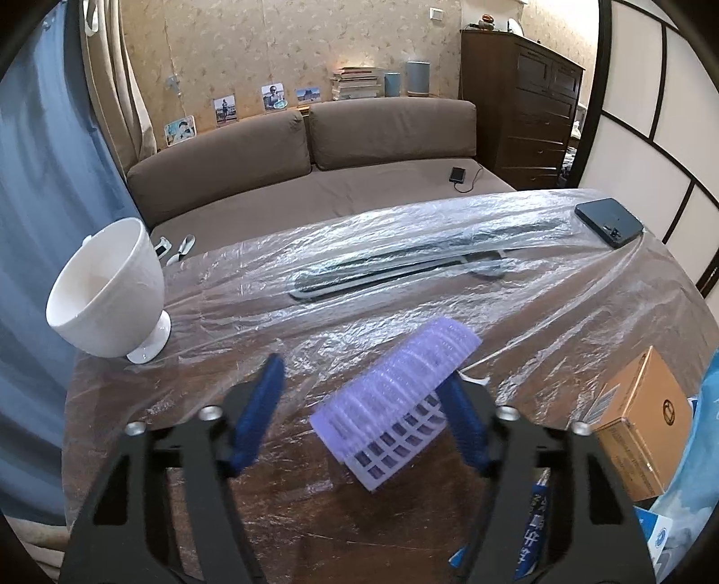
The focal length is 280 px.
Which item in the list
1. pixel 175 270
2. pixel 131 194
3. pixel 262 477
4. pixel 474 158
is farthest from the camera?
pixel 474 158

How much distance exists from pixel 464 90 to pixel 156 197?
179.3 centimetres

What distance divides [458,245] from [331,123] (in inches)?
46.47

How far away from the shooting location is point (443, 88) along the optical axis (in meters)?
1.269

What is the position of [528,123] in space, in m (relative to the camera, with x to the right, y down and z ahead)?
(0.962, -0.955, 1.126)

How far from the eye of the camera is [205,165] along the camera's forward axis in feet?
3.316

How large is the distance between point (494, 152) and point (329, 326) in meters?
1.556

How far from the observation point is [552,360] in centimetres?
12.3

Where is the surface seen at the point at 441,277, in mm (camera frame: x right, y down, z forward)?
(52, -9, 168)

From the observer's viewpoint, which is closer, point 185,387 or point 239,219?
point 185,387

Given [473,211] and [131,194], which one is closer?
[473,211]

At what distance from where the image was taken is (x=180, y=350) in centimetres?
14.3

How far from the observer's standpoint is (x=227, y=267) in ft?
0.618

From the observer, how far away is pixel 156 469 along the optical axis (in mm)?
52

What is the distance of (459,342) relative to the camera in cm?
10.4

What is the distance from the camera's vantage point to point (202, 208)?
1.112 meters

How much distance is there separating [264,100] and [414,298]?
1.440 m

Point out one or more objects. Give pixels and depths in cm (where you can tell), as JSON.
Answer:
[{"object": "white footed cup", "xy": [108, 288]}, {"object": "dark phone", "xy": [609, 223]}, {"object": "cardboard box", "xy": [638, 422]}, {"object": "purple hair roller", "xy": [396, 395], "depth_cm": 9.2}, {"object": "plastic-covered table", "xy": [405, 234], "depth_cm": 19.9}, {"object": "long dark hanger", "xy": [405, 265]}]
